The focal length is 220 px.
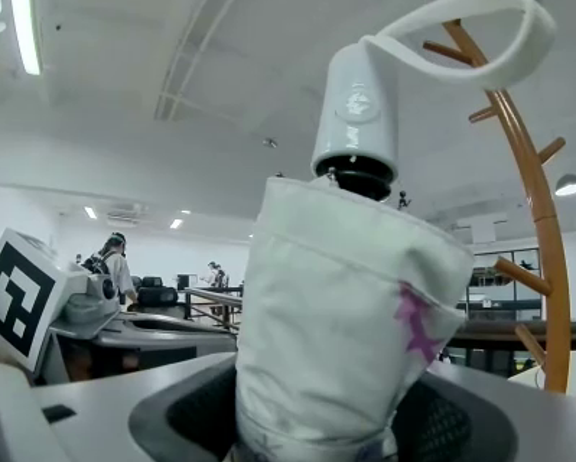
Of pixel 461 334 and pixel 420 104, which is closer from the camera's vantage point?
pixel 461 334

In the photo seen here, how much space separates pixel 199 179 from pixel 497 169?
18.899 feet

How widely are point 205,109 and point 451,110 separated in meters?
3.592

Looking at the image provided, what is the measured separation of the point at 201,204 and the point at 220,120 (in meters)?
1.359

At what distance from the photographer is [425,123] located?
9.488ft

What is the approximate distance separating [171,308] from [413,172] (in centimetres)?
477.4

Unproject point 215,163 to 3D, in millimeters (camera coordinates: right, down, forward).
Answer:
(-1211, -1122, 3555)

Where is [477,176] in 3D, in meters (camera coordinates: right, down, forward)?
(4.061, -1.272, 3.683)

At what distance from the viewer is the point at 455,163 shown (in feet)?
11.627

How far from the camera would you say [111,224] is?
630.8 cm

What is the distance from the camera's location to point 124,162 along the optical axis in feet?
9.329

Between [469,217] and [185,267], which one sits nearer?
[469,217]

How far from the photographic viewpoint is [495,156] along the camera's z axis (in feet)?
9.769

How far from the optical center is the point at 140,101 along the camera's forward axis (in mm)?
2569

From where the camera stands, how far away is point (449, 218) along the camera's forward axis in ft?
17.088

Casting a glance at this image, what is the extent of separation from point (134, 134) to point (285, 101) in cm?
225.8

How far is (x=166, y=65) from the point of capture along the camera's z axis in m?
2.083

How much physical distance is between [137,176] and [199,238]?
4.170 metres

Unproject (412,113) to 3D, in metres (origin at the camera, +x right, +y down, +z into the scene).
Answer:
(1.825, -1.829, 2.792)

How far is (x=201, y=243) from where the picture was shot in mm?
6909

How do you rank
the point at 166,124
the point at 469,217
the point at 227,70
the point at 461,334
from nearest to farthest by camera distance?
the point at 461,334 < the point at 227,70 < the point at 166,124 < the point at 469,217

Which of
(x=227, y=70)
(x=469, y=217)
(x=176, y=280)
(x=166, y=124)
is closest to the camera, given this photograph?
(x=227, y=70)
